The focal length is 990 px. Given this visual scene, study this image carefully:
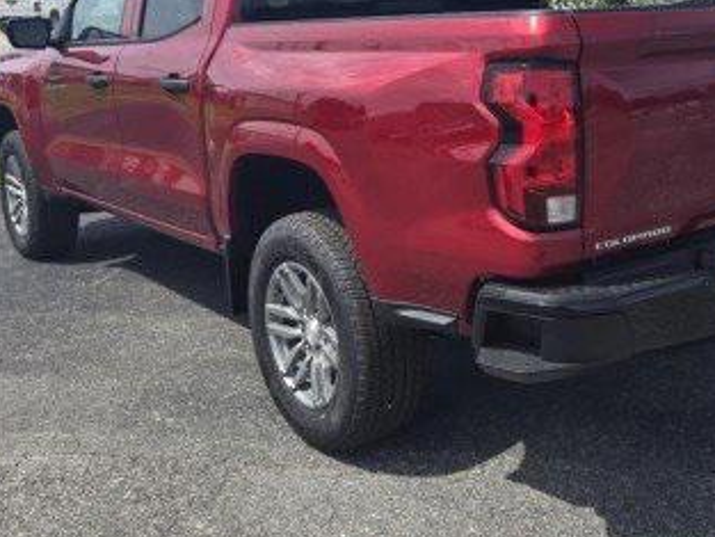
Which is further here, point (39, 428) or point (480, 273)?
point (39, 428)

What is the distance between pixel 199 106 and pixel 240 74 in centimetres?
37

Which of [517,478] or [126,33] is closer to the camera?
[517,478]

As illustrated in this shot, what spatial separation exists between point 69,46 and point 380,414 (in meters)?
3.19

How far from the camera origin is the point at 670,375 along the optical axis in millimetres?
4172

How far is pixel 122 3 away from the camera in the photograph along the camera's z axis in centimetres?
509

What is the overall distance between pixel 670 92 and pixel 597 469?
138 cm

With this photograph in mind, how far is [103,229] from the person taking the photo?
7.51 m

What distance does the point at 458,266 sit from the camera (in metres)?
2.94

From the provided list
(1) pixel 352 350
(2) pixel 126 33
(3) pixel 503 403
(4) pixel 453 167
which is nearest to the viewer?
(4) pixel 453 167

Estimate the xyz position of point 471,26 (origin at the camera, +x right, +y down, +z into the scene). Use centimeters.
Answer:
(32, -69, 275)

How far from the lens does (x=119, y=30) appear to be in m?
5.07

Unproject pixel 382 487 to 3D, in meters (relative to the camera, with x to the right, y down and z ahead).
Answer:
(0.09, 0.73, 3.44)

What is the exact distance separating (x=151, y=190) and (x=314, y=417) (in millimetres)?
1699

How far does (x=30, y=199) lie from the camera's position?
6394mm

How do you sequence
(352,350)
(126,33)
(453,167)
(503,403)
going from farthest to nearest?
(126,33) → (503,403) → (352,350) → (453,167)

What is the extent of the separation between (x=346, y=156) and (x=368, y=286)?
17.3 inches

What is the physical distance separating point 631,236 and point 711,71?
1.86ft

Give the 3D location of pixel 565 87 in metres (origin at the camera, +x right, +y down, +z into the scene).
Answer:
(0.56, -0.49, 2.61)

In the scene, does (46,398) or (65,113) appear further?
(65,113)

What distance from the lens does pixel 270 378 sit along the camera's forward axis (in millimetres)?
3913

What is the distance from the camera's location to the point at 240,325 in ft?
16.9

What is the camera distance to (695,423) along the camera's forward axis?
3708 millimetres
